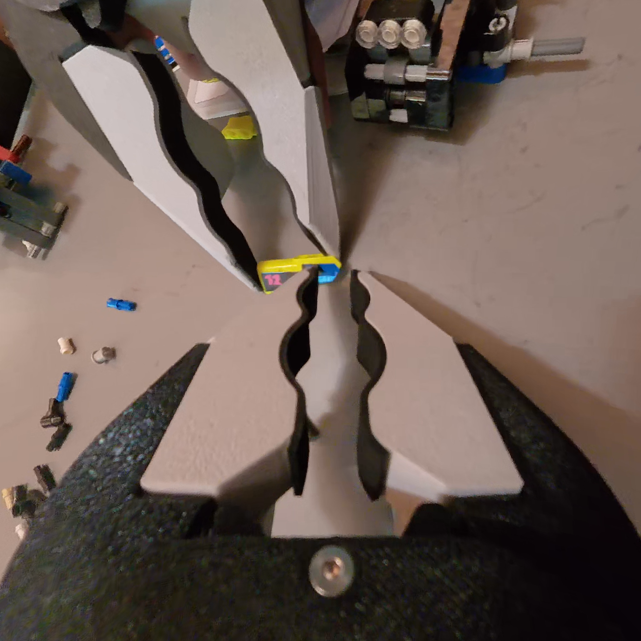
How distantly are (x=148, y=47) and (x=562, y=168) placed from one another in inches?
6.25

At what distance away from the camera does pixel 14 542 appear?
216 mm

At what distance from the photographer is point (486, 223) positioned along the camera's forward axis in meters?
0.137

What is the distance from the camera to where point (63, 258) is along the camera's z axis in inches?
9.35

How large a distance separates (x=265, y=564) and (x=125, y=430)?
4.1 centimetres

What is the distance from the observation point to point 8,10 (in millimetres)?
121

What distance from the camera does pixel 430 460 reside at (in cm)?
6.8

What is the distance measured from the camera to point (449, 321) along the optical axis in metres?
0.138

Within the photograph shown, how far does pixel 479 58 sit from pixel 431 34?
29mm

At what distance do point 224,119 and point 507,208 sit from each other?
152mm

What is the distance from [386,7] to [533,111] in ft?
0.215

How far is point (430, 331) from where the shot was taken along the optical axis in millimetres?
99

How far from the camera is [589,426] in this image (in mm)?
116

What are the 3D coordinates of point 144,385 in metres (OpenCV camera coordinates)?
(-0.088, 0.032, 0.195)

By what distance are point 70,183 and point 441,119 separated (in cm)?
23.4

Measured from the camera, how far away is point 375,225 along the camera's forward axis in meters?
0.156

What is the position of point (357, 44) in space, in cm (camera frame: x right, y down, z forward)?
(1.4, -9.9, 13.1)

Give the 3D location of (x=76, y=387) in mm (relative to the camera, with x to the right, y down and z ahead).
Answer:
(-135, 37, 215)
